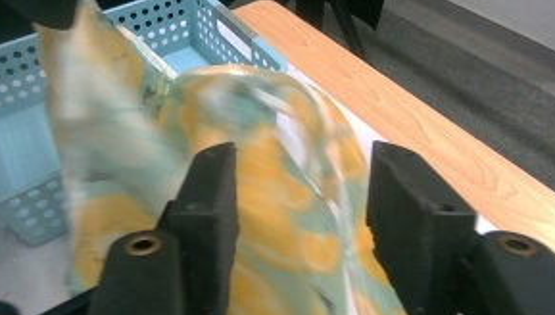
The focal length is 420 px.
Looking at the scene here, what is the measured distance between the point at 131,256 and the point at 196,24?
51.2 cm

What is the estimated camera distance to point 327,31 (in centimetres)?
175.0

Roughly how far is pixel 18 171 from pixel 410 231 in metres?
0.449

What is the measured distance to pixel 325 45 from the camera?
59.9cm

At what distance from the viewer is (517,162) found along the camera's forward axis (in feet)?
4.208

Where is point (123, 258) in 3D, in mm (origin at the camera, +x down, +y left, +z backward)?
(16, 24, -65)

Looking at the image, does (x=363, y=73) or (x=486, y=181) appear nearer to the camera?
(x=486, y=181)

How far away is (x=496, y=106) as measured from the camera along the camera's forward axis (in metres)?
1.431

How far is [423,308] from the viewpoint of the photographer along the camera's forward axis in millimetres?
76

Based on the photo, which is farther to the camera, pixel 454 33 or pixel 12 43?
pixel 454 33

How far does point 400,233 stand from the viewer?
3.28 inches

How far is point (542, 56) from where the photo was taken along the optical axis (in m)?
1.549

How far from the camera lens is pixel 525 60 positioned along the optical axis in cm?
159.1

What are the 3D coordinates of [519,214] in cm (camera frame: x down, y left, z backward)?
(5.6, -24.0, -41.9)

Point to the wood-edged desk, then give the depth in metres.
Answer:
(475,173), 0.451 metres

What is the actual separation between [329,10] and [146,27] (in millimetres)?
1459

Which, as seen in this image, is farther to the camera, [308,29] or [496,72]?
[496,72]
